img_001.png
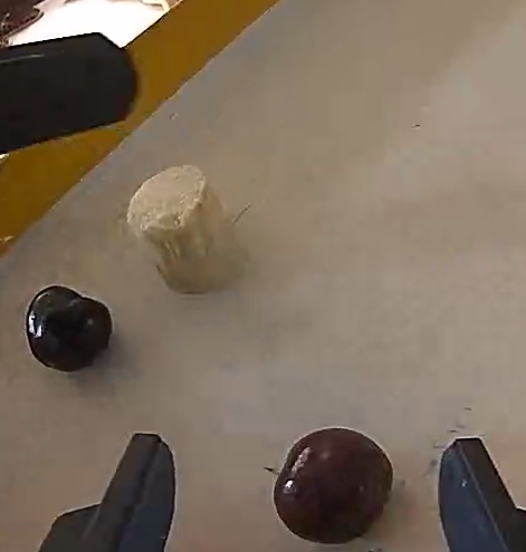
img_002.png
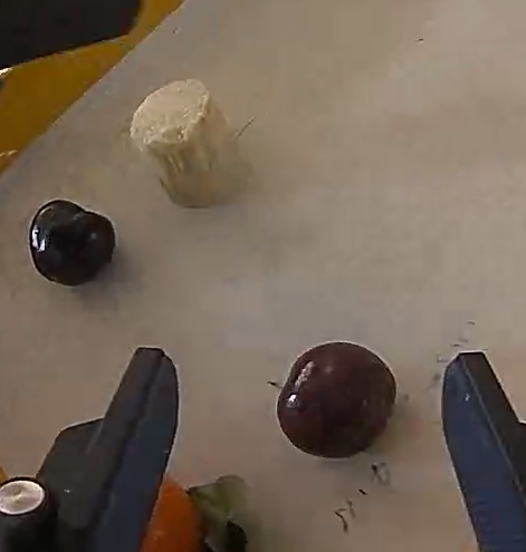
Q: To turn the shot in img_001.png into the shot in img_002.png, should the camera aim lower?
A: yes
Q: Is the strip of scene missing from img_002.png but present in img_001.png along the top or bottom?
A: top
